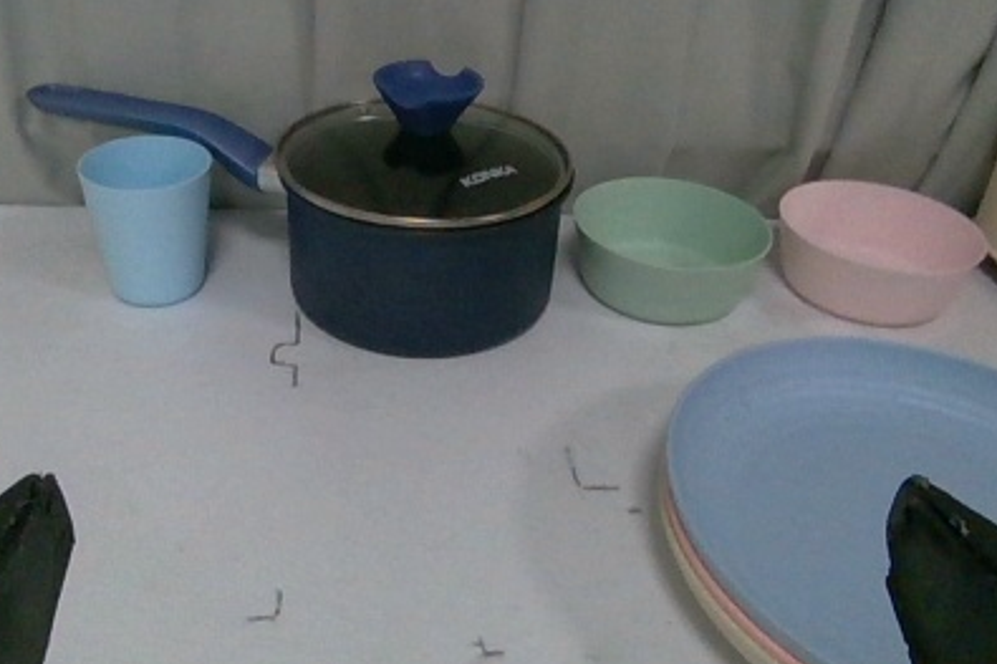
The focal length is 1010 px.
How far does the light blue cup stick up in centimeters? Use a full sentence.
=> The light blue cup rises 9 cm from the work surface.
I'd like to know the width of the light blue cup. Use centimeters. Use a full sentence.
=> To grasp the light blue cup, the gripper must open about 7 cm.
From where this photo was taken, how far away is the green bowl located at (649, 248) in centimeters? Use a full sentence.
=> The green bowl located at (649, 248) has a depth from the camera of 67 cm.
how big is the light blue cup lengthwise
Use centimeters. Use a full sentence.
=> The longest measurement of the light blue cup is around 10 cm.
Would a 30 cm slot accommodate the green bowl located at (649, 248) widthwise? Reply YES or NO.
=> YES
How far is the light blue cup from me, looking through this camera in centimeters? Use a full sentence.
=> The distance from the camera to the light blue cup is 56 cm.
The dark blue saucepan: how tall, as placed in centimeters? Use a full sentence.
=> As it sits, the dark blue saucepan is 13 cm tall.
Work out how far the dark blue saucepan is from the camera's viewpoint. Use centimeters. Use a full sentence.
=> The z-distance from the camera to the dark blue saucepan is 52 cm.
